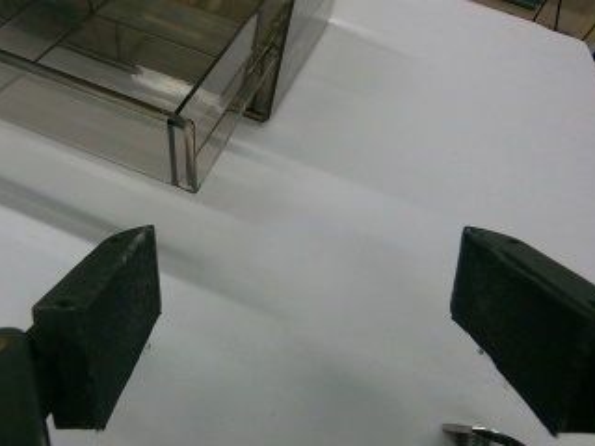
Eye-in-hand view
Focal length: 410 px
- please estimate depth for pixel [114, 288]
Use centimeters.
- 6.9 cm
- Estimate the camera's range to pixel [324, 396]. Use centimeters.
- 12.4 cm
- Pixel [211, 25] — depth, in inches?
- 7.0 in
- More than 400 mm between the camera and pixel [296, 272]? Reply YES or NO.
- NO
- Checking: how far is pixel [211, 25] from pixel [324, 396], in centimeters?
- 15.9 cm
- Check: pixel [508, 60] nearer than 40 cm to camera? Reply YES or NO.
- YES
